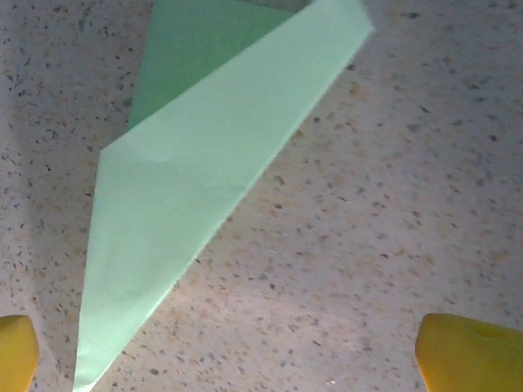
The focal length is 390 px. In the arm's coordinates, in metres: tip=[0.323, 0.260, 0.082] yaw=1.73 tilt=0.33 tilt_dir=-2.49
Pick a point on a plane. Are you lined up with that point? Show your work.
Plane: at (189, 189)
Spot straight below the gripper: (251, 246)
Error right in the image: about -0.022 m
Error up in the image: about 0.027 m
Image right, in the arm's axes = (cos(yaw), sin(yaw)) = (cos(1.73), sin(1.73)) = (-0.159, 0.987)
Image up, in the arm's axes = (-sin(yaw), cos(yaw)) = (-0.987, -0.159)
Move = error right * image right + error up * image up = -0.022 * (-0.159, 0.987) + 0.027 * (-0.987, -0.159) = (-0.023, -0.026) m
Goal = tip + move = (0.323, 0.260) + (-0.023, -0.026) = (0.300, 0.234) m
Length of the move = sqrt((-0.023)^2 + (-0.026)^2) = 0.035 m
Lined up (within 0.02 m)? 0.035 >= 0.02, so no
